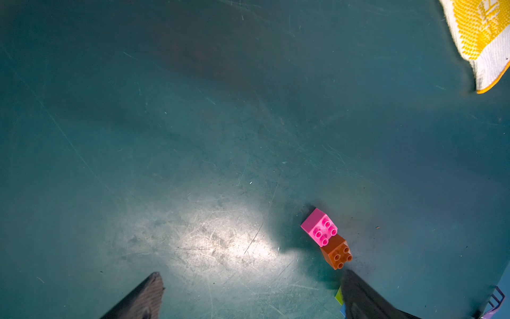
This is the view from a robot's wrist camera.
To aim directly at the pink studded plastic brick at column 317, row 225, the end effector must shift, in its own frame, down.
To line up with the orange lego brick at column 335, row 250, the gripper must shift right.
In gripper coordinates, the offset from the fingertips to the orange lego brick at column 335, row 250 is 10.9 centimeters right, 11.2 centimeters down and 9.9 centimeters forward.
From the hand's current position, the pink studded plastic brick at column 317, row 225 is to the right.
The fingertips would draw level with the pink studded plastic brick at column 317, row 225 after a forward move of 10.0 centimeters.
